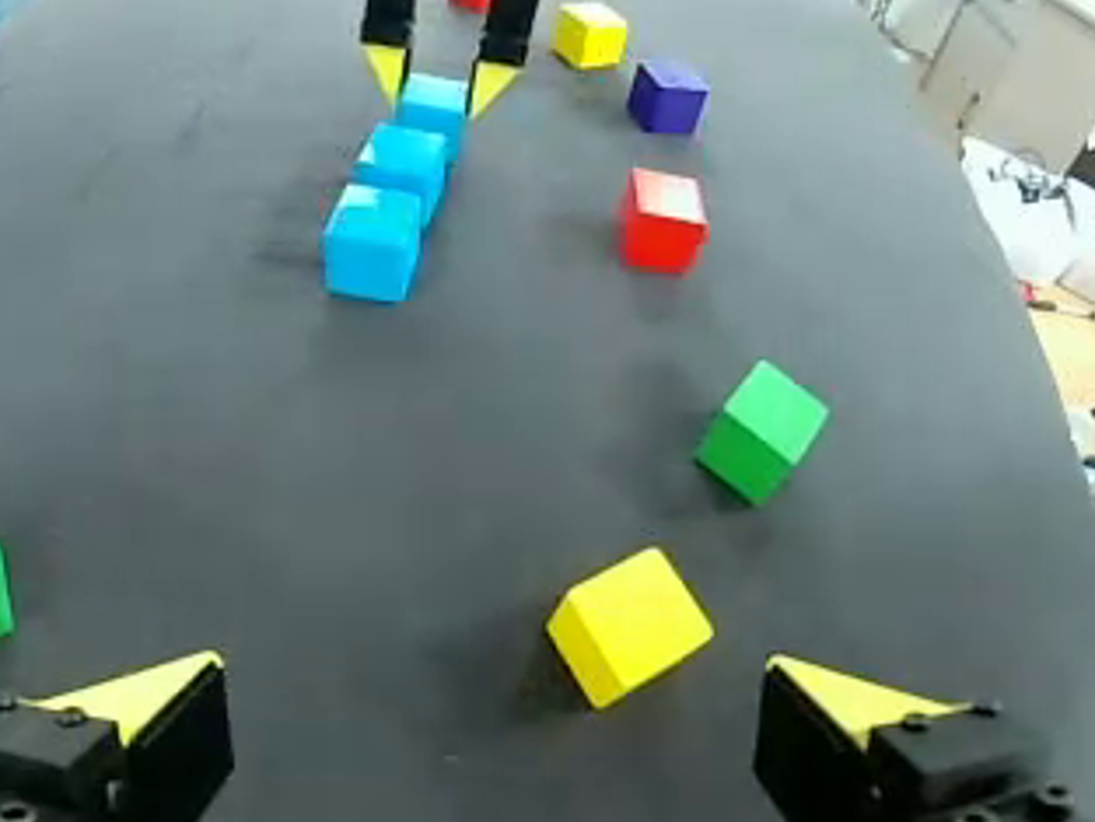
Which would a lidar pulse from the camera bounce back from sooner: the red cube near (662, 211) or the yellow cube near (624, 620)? the yellow cube
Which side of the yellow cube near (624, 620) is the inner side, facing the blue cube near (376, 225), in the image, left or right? left
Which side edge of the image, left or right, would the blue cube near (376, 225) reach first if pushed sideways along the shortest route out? left
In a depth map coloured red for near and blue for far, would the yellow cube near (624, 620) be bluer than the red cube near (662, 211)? no
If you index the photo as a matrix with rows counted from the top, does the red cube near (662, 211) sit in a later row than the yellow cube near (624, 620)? no
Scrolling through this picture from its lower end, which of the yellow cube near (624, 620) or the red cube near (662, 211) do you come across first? the yellow cube
